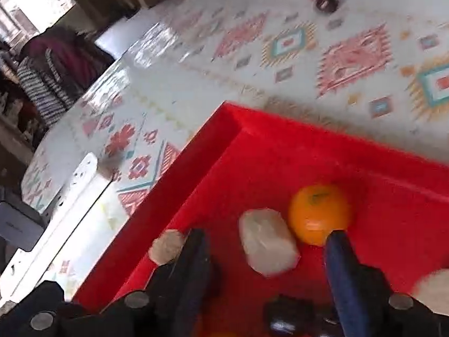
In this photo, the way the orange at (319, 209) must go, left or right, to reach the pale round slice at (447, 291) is right.
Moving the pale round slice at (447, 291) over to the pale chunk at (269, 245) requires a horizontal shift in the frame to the left.
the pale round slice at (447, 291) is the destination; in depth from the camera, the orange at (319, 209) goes closer
